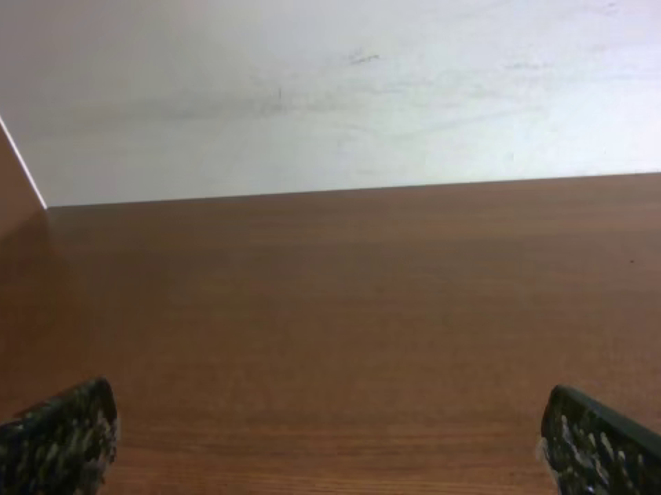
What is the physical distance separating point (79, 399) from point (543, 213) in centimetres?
51.8

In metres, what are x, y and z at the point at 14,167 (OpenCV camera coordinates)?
(-0.461, -0.117, 0.655)

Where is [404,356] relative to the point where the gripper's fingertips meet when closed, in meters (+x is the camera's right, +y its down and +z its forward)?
(0.056, 0.050, 0.245)

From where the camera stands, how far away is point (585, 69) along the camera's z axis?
51.7cm

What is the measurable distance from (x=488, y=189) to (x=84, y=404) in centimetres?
56.8

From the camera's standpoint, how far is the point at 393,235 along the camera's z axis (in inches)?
19.78

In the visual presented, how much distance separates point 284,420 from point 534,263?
278 mm

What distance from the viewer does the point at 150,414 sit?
322 mm

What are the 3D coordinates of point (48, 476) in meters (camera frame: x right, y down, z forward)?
(-0.047, 0.038, 0.075)

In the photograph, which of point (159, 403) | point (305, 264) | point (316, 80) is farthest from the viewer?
point (316, 80)

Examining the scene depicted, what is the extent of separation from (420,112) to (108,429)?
542 millimetres

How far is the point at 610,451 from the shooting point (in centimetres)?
7.4

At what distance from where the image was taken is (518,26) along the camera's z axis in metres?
0.503

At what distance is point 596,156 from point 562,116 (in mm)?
74

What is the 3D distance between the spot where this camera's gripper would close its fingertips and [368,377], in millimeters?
243

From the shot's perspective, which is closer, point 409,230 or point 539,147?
point 409,230

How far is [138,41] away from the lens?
1.841ft

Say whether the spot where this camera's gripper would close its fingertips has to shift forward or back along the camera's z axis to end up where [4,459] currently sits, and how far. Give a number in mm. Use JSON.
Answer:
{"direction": "back", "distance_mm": 31}

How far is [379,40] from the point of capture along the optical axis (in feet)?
1.735

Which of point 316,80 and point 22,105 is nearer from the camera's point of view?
point 316,80

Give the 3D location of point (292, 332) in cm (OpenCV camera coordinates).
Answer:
(-3.2, 7.2, 38.2)

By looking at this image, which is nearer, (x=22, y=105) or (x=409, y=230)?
(x=409, y=230)

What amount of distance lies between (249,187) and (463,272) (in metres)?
0.347

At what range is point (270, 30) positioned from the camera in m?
0.537

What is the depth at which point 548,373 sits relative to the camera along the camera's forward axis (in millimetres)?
311

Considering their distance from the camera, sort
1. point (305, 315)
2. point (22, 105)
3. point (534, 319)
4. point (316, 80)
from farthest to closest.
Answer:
1. point (22, 105)
2. point (316, 80)
3. point (305, 315)
4. point (534, 319)

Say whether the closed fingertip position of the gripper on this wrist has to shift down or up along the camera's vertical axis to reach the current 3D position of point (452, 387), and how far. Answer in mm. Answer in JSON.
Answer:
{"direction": "down", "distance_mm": 64}
